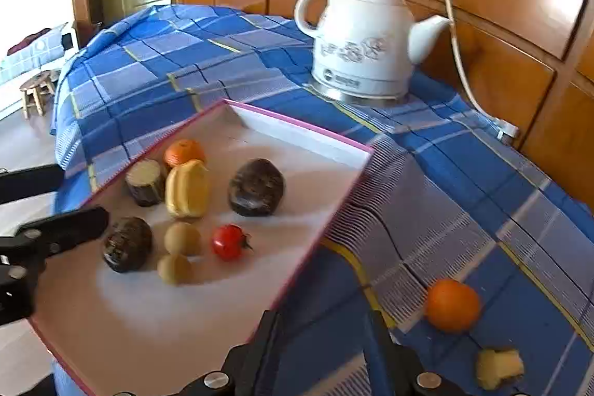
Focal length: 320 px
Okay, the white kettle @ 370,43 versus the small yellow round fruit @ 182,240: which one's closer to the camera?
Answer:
the small yellow round fruit
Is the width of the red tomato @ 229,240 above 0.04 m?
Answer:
no
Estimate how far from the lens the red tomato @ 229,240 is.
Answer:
22 cm
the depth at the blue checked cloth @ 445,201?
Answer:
31 cm
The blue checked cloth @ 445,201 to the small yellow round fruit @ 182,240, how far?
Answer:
25 cm
